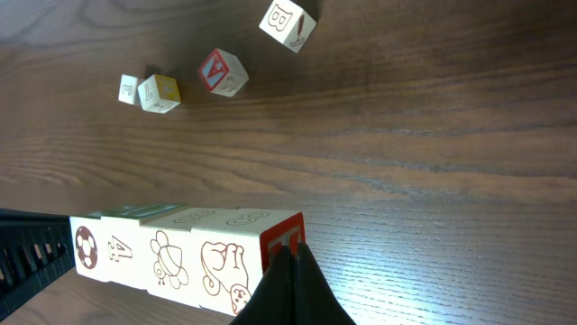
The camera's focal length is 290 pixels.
In the real scene, the white block located at column 159, row 94 and the red-faced cube located at column 223, row 75 are separated by 3.5 inches, point to point.
The distance between the lens and the red-faced cube located at column 223, row 75 is 10.4 inches.
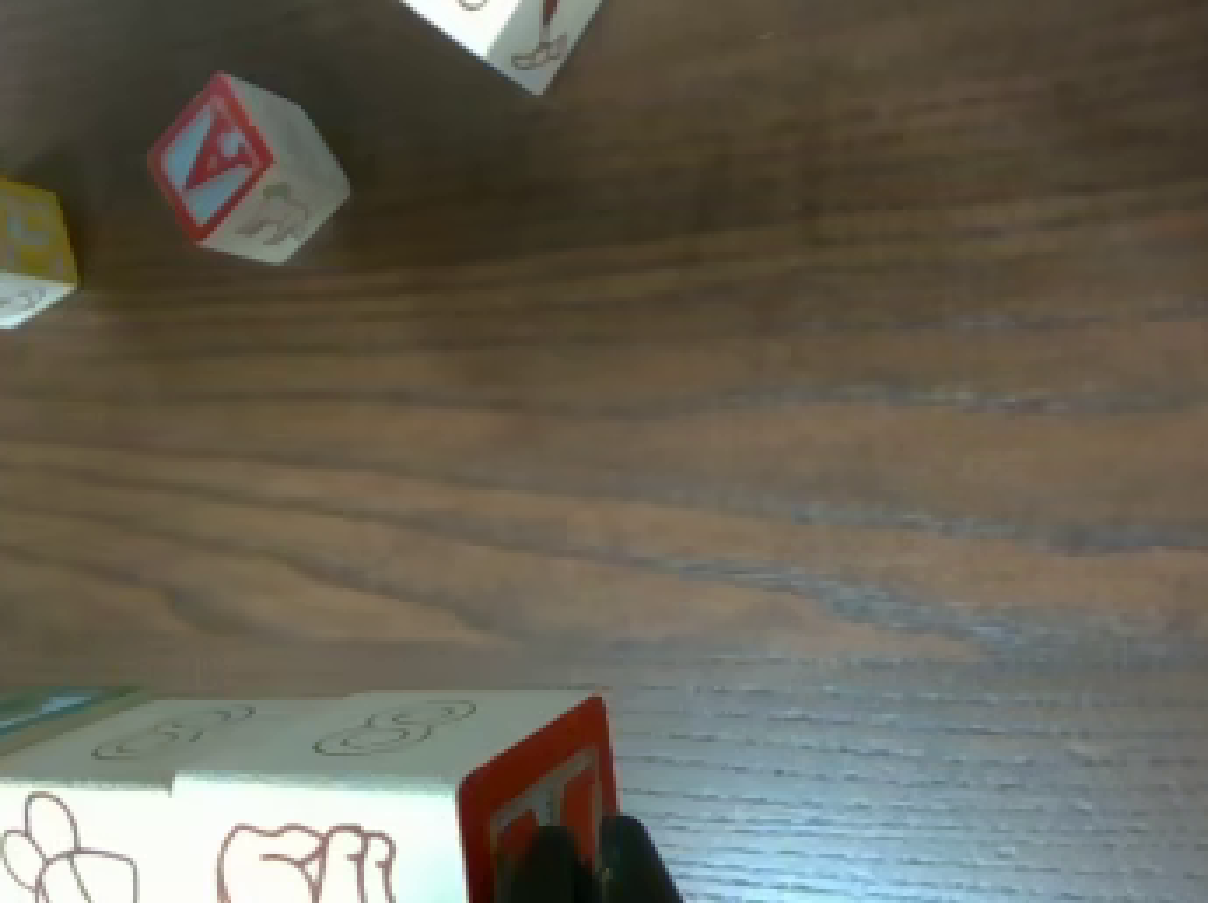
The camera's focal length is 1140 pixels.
The distance between the lens and the red-faced cube located at column 253, row 183 is 10.2 inches.
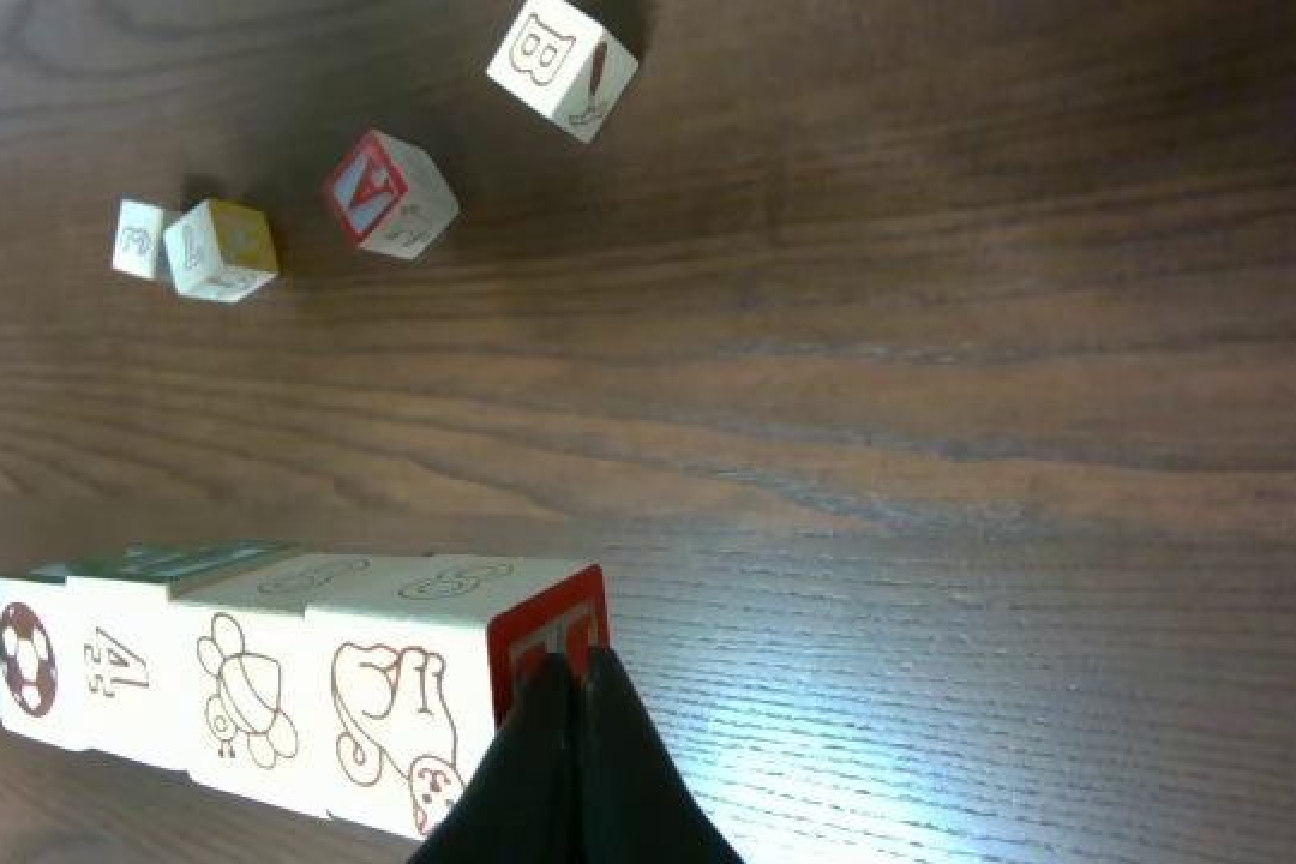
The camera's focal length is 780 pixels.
The distance between the lens and the white block located at column 219, row 250 is 12.1 inches.
